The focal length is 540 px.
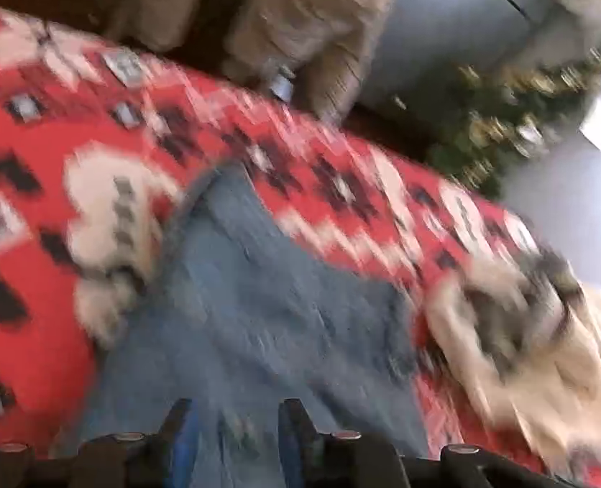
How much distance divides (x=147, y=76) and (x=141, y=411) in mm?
259

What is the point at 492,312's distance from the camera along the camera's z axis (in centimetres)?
38.0

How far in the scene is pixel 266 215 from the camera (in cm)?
30.2

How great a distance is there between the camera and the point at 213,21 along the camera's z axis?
111.1 cm

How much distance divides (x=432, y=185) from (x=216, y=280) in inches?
13.90

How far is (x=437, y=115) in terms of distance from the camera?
5.280 ft

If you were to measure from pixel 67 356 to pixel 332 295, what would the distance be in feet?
0.502

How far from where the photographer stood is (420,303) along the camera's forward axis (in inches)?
16.04

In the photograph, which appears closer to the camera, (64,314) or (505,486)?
(505,486)

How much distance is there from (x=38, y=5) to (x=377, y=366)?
4.049 feet

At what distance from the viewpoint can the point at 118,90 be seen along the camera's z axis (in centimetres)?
33.7

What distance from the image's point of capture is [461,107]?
60.18 inches

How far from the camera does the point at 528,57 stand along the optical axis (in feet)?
4.989

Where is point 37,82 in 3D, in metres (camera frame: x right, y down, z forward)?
(-0.161, -0.105, 0.295)

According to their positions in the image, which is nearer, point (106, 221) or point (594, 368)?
point (106, 221)

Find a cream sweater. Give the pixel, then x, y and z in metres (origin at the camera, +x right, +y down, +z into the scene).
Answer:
[545,341], at (0.192, 0.072, 0.382)

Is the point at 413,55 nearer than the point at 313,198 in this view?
No

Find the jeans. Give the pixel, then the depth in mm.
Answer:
(259, 312), 258 mm

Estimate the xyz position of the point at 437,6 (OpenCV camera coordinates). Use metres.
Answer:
(0.411, -0.696, 1.427)
